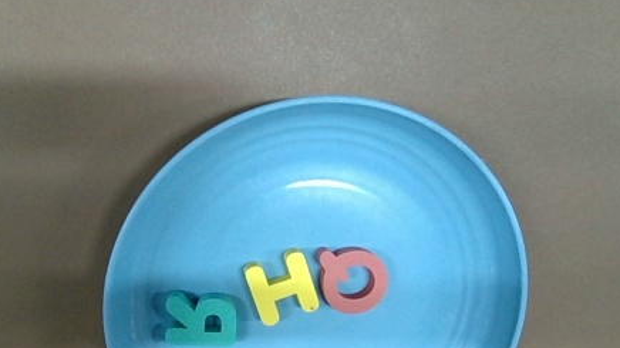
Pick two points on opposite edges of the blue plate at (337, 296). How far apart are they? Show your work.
Actual span ≈ 19.5 cm
Opposite edges: (104, 296), (526, 296)
Span in the image = 526 - 104 = 422 px
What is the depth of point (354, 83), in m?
0.251
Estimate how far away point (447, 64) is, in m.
0.253
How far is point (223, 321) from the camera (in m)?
0.263
